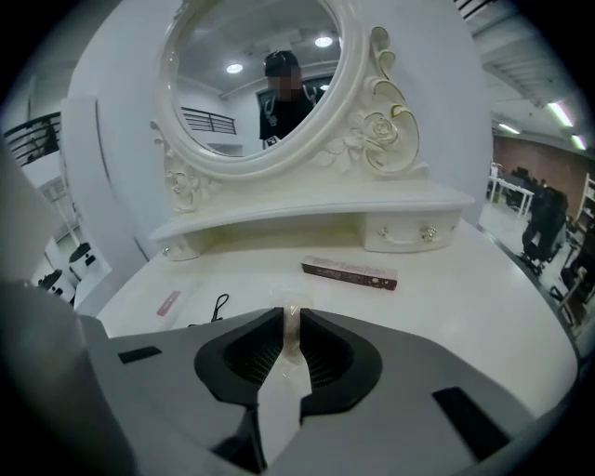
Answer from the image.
Please compare the brown box seen at (349,271) and the surface at (316,277) and say which is nearer to the camera.
Options: the brown box seen at (349,271) | the surface at (316,277)
the brown box seen at (349,271)
Depth of the surface at (411,270) from the viewer?
Options: 0.820 meters | 0.280 meters | 0.163 meters | 0.479 meters
0.163 meters
how far away is the brown box seen at (349,271) from the surface at (310,191)
Options: 0.101 meters | 0.190 meters
0.190 meters
Estimate how far from the lens the surface at (245,244) is.
Options: 0.685 meters | 0.074 meters | 0.327 meters | 0.156 meters
0.327 meters
camera to the surface at (404,184) distance pls
Options: 1.153 meters | 0.655 meters | 0.372 meters | 0.211 meters
0.211 meters
Quick one: depth of the surface at (350,173)?
Options: 0.256 meters | 0.510 meters | 2.024 meters | 1.015 meters
0.256 meters
If I'm looking through this camera, how far away is the surface at (165,271)?
Options: 0.141 meters | 0.294 meters
0.294 meters
